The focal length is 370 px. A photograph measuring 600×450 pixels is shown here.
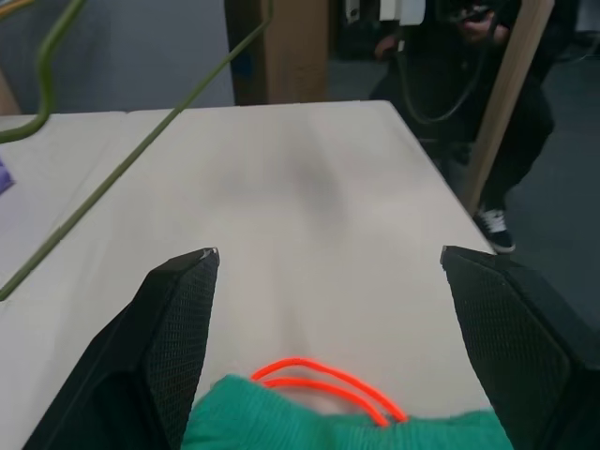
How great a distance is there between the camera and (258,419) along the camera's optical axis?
169 millimetres

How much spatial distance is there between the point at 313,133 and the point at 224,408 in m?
0.349

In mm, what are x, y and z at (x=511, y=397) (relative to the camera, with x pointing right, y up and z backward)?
(41, -34, -71)

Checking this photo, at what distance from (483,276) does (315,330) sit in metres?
0.162

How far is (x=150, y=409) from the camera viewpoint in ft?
0.200

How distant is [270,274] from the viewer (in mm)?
272

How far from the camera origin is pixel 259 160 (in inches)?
15.95

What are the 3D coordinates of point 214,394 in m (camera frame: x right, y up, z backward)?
(-0.042, -0.083, -0.180)

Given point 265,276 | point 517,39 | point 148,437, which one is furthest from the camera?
point 517,39

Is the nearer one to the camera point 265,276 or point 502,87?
point 265,276

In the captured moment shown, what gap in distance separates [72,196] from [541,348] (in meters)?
0.406

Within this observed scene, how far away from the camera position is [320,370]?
0.681ft

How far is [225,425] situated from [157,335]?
0.126m

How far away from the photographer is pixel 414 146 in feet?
1.377

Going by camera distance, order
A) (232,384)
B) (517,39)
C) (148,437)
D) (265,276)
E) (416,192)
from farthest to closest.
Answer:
(517,39) > (416,192) > (265,276) > (232,384) > (148,437)

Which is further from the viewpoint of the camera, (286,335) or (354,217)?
(354,217)

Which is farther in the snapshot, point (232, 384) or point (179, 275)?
point (232, 384)

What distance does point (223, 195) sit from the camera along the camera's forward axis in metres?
0.355

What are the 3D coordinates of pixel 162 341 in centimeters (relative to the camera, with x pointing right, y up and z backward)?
(-2.5, -2.1, -6.6)

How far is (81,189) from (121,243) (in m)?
0.114

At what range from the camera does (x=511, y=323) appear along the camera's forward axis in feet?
0.234

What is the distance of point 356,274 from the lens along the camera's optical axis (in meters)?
0.269

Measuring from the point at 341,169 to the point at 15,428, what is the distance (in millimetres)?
321
